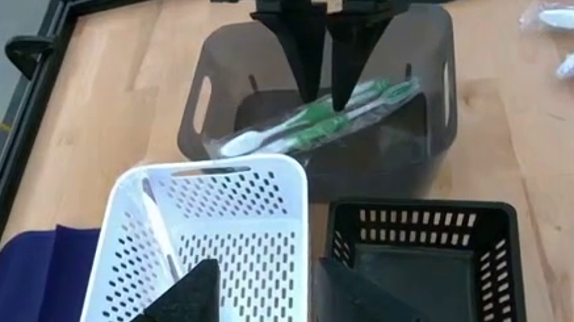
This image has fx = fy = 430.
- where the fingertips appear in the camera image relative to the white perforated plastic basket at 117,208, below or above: below
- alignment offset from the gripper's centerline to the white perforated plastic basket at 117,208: left: 92 millimeters, down: 61 millimeters
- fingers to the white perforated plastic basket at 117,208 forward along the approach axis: 202 millimeters
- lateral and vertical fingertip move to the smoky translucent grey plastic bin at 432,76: right: 158 millimeters, up: 31 millimeters
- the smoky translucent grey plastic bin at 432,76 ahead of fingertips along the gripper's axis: 262 millimeters
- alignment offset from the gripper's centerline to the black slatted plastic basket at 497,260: right: 160 millimeters, down: 72 millimeters
